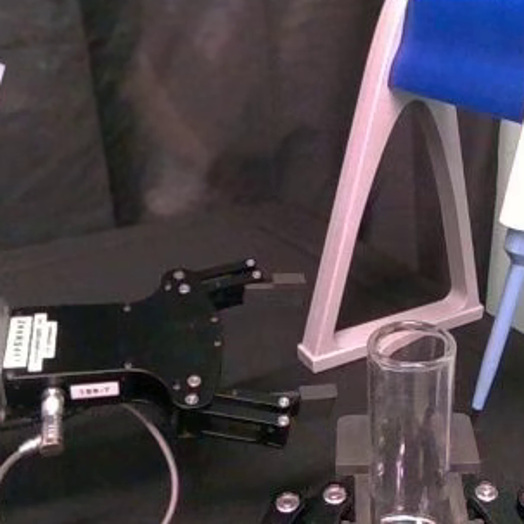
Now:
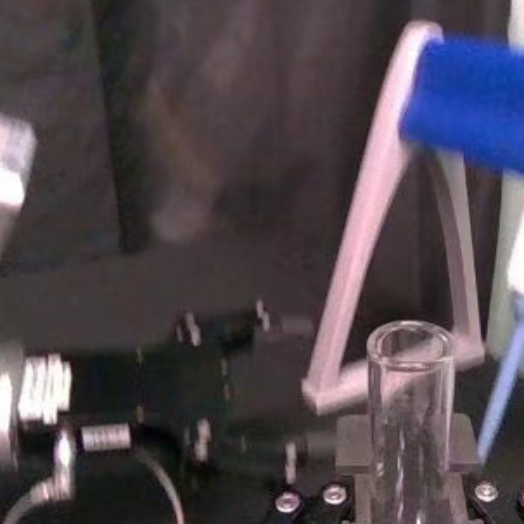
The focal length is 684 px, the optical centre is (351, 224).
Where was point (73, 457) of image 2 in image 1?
[61, 411]
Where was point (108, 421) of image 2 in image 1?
[97, 377]
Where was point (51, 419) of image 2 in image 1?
[36, 369]
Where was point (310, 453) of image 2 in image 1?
[304, 404]
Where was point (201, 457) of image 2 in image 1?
[193, 410]
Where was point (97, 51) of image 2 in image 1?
[83, 18]
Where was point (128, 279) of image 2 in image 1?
[121, 250]
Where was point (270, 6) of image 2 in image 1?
out of view
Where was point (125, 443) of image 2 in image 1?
[114, 396]
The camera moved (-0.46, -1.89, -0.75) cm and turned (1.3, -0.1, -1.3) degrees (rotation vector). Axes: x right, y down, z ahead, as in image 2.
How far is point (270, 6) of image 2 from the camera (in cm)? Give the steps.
Same point in image 1: out of view, so can't triangulate
Estimated depth ≈ 73.8 cm
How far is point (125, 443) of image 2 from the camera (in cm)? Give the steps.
Same point in image 1: (114, 396)
Lens distortion: small
Corrected for the turn = (114, 396) rotated by (-1.3, 0.1, 1.3) degrees = (110, 407)
Shift in y = 407 - 443 = -36 px
Pixels from centre = 407 - 224 = 183 px
Depth = (focal length * move down - pixels from centre * move ahead) / shift = (684 * (-1.89) - 183 * (-0.75)) / (-36) = (-1292.76 - (-137.25)) / (-36) = -1155.51 / (-36) = 32.1 cm
